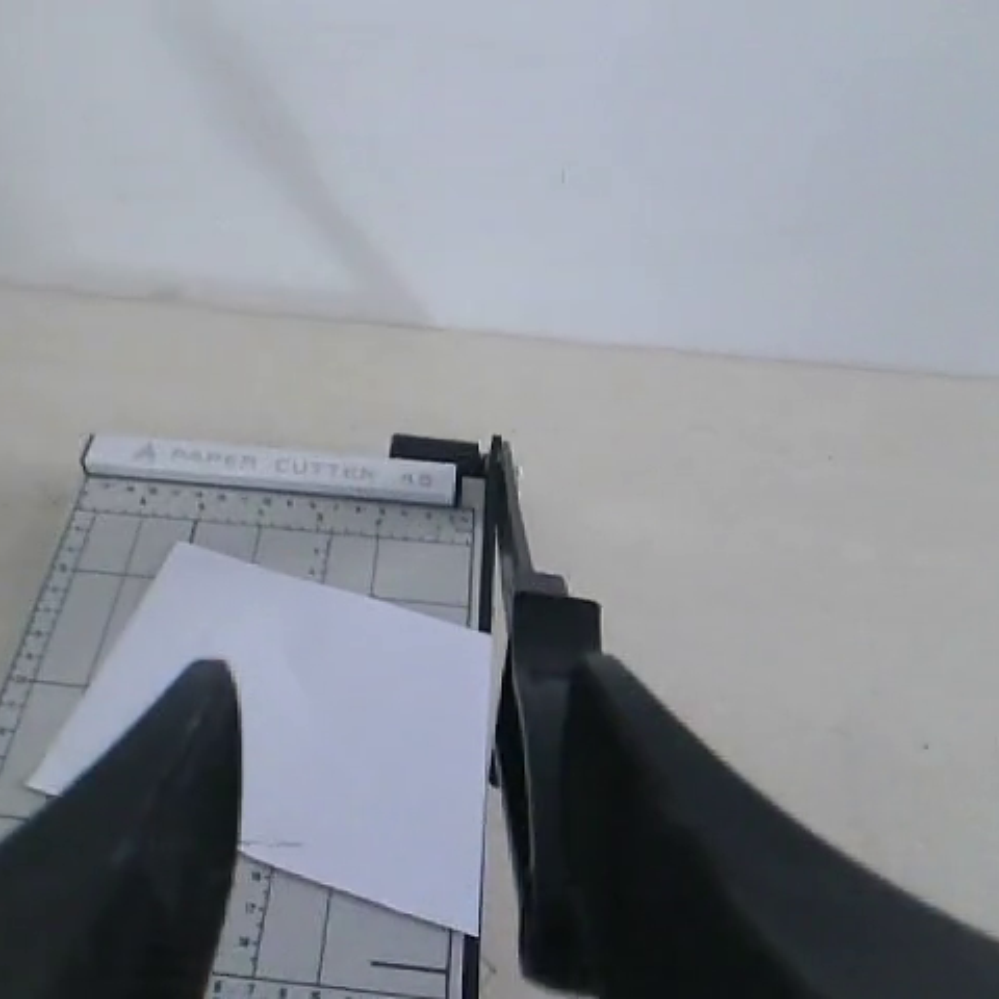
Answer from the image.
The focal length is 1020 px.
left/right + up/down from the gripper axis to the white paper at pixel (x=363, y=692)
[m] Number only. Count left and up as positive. (0.014, -0.147)
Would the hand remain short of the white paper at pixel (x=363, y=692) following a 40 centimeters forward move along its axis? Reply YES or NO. NO.
